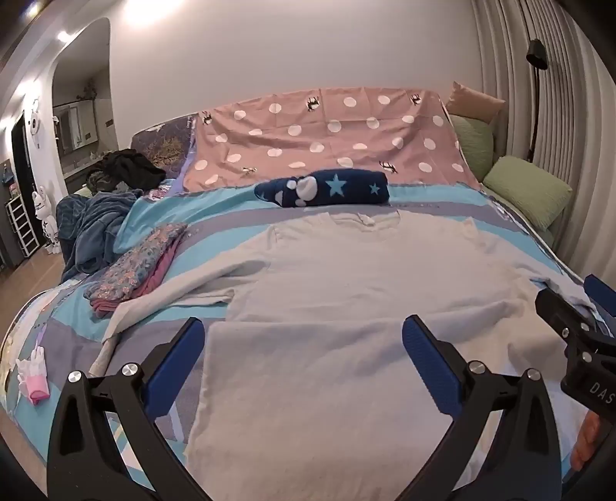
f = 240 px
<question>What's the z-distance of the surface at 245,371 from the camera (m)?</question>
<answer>0.202 meters.</answer>
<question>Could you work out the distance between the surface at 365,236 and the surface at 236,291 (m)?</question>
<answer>0.237 meters.</answer>
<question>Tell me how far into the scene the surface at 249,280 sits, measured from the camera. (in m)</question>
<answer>0.325 meters.</answer>
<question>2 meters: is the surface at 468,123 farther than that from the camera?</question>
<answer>Nope.</answer>
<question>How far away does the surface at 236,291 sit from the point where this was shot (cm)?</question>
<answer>30.4 centimeters.</answer>
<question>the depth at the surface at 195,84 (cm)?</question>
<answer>108.4 centimeters.</answer>
